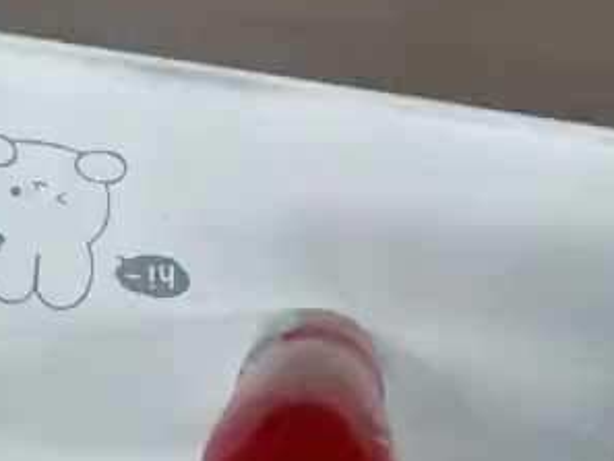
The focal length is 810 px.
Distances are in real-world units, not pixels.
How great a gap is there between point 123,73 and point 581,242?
7.04 inches

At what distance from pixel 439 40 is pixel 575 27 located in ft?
0.158

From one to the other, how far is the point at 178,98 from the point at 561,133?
139 millimetres

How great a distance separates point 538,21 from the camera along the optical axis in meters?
0.293

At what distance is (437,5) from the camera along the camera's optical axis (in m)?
0.294

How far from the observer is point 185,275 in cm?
30.5

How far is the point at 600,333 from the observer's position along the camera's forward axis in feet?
0.981

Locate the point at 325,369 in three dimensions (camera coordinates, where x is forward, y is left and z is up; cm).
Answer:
(24.2, -0.6, -4.2)

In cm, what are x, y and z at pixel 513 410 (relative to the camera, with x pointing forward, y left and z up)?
(30.3, -8.0, -6.9)

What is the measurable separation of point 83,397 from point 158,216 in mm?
79

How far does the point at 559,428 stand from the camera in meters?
0.303

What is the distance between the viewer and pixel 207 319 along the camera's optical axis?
12.05 inches

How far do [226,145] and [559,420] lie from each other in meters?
0.164

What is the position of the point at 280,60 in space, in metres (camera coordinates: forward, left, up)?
(0.298, 0.010, 0.060)

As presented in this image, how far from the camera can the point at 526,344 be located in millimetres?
301

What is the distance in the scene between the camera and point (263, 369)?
25.6cm

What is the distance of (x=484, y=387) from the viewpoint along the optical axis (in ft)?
0.995

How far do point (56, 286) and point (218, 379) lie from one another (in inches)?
2.81
